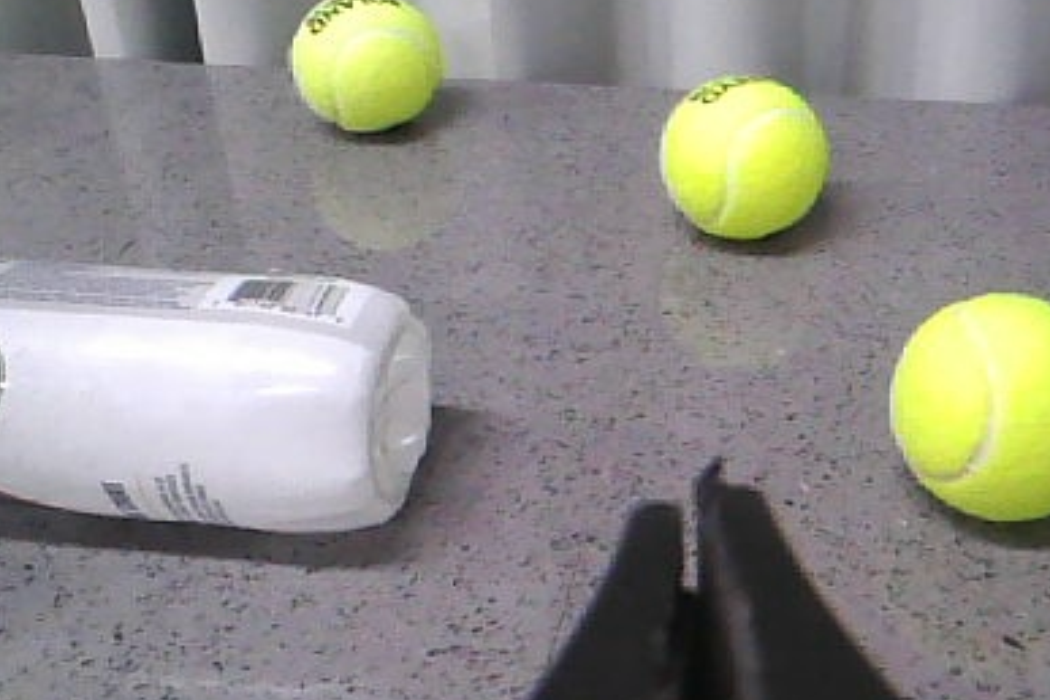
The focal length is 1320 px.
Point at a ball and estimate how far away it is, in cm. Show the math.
Location: (1005, 394)
Endpoints: (1007, 294), (1007, 519)
Size in pixels = 519 - 294 = 225 px
Physical size ≈ 6.4 cm
Depth = focal length * physical size / size in pixels = 1320 * 6.4 / 225 = 37.5 cm
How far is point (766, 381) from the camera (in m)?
0.460
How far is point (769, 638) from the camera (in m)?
0.088
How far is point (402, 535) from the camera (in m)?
0.391
